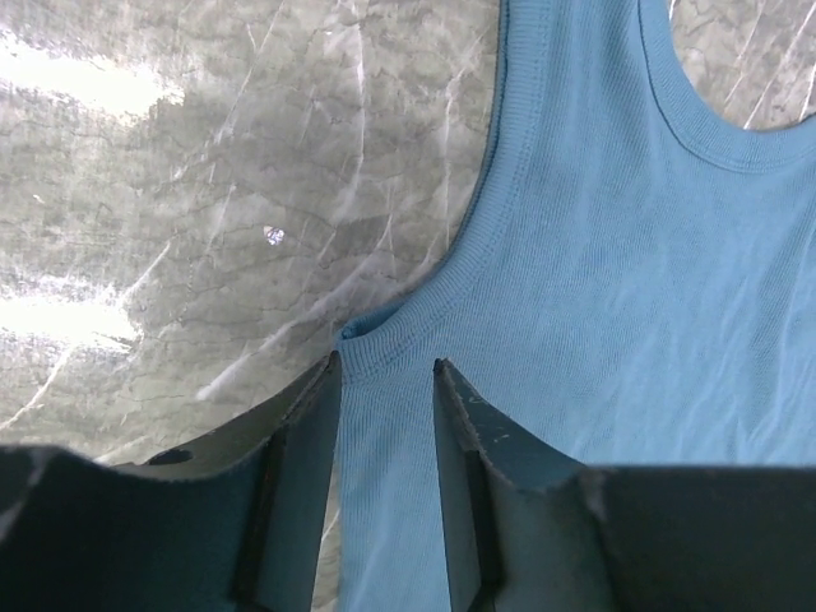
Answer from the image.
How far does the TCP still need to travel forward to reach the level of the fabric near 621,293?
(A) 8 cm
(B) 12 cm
A
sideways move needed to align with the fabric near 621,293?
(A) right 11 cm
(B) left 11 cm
A
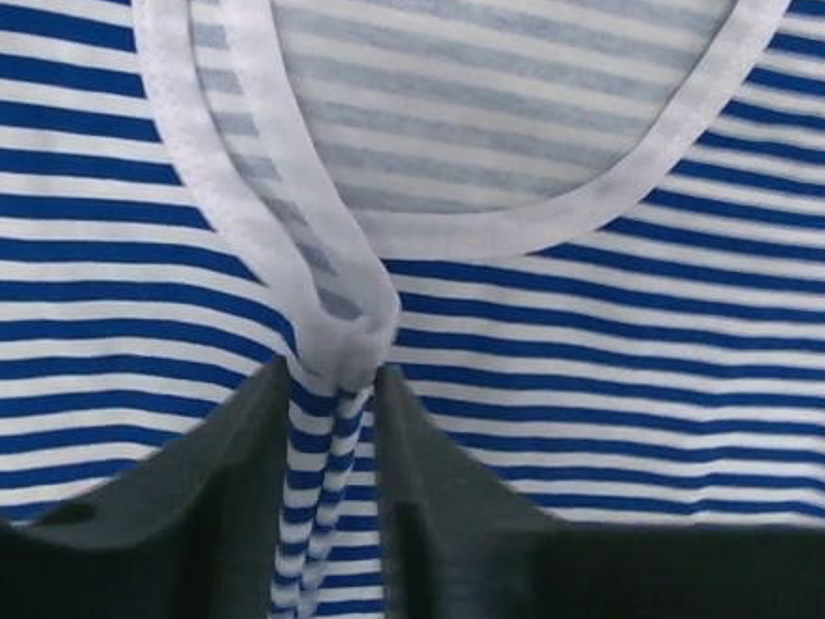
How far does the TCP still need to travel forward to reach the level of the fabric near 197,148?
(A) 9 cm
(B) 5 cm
B
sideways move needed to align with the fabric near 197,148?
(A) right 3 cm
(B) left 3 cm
B
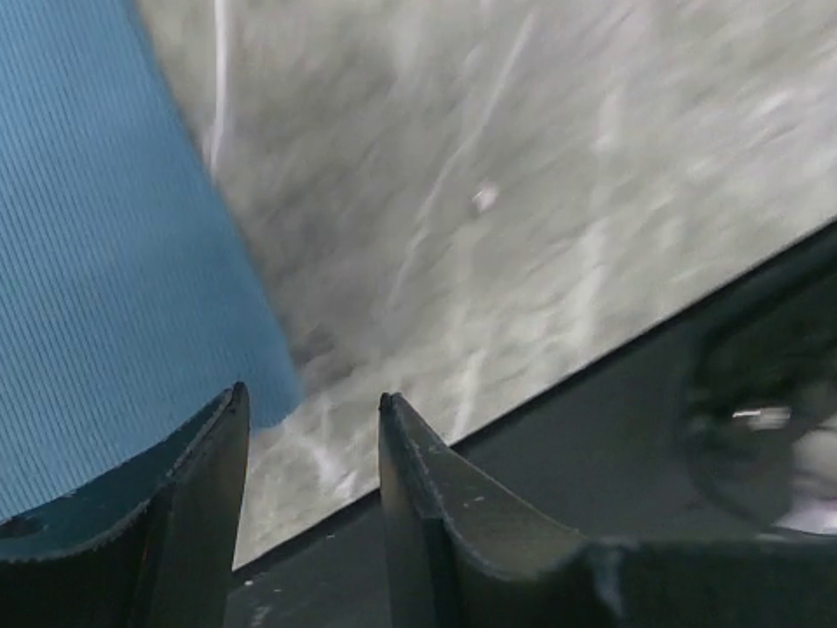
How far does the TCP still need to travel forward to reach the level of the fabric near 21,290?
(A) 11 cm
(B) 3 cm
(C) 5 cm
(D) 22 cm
B
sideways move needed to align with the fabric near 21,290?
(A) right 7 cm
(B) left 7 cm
B
